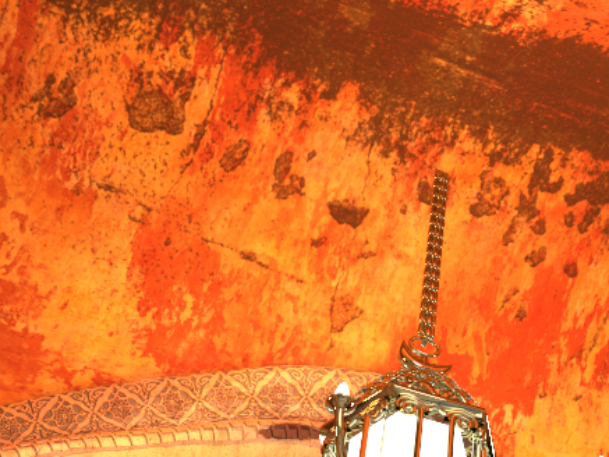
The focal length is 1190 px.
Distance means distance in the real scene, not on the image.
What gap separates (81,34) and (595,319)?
222cm

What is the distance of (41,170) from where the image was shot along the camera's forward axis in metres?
4.54

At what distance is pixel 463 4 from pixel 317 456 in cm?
166

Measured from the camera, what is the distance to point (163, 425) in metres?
4.21

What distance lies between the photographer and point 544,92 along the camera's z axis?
4283 millimetres

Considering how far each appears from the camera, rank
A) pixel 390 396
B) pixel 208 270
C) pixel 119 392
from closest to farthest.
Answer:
pixel 390 396, pixel 119 392, pixel 208 270

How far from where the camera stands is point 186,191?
457 cm

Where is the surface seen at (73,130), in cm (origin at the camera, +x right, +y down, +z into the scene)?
(-84, -35, 455)

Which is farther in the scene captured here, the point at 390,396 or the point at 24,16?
the point at 24,16

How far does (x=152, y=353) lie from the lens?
4404 mm

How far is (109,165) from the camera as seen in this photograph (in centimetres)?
456

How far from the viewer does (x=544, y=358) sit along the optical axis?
4.60 metres

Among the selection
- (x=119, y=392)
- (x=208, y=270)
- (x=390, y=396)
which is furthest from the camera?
(x=208, y=270)

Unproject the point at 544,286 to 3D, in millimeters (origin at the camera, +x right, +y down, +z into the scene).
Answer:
(949, 226, 4628)

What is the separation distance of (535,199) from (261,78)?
1.14 m

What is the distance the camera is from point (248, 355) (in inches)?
175

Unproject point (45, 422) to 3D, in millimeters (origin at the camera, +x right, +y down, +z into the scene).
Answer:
(-858, 663, 4118)

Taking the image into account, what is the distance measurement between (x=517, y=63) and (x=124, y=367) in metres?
1.76

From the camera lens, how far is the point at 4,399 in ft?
13.8

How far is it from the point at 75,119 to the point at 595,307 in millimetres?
2111

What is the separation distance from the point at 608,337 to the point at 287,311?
4.22 ft

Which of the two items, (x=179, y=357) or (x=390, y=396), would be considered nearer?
(x=390, y=396)

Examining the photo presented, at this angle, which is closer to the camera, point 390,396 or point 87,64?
point 390,396
